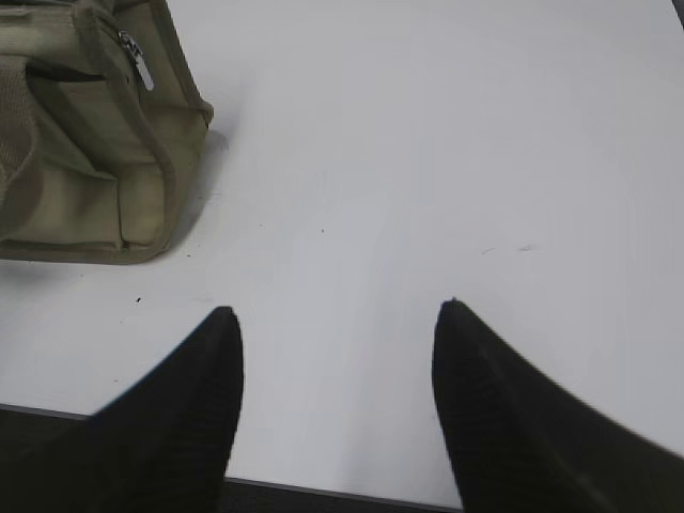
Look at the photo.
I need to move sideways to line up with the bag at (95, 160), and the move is 17.0 centimeters to the left.
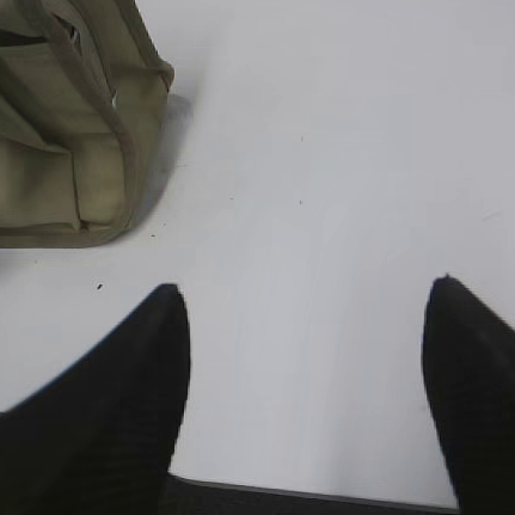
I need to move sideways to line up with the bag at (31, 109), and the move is 16.2 centimeters to the left.
